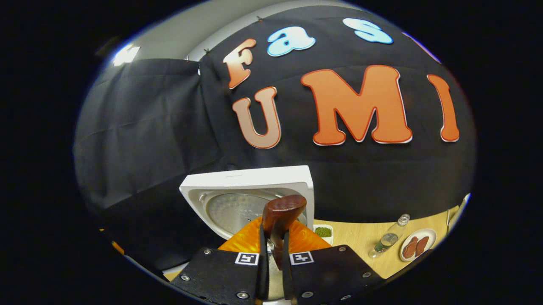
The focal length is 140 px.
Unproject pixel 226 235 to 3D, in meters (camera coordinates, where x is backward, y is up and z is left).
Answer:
(-0.236, -0.200, 0.101)

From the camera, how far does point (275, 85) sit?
1.548ft

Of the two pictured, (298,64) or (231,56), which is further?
(231,56)

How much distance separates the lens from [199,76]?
60.6cm

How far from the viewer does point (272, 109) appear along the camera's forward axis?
0.514 m

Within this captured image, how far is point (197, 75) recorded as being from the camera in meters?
0.613

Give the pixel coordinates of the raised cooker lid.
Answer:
(250,198)

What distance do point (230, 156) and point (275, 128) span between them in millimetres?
360

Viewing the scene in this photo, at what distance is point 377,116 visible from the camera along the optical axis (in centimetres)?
31.7

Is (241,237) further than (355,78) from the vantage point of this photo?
No

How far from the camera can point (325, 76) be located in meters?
0.363

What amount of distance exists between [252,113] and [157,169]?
0.717 meters

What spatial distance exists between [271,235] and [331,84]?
0.481 m

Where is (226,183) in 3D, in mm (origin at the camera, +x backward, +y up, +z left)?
(-174, -44, 62)

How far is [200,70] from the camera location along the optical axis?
0.593 m

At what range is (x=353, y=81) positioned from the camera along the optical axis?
31.9cm

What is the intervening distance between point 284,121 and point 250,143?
225 millimetres

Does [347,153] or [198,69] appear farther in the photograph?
[198,69]
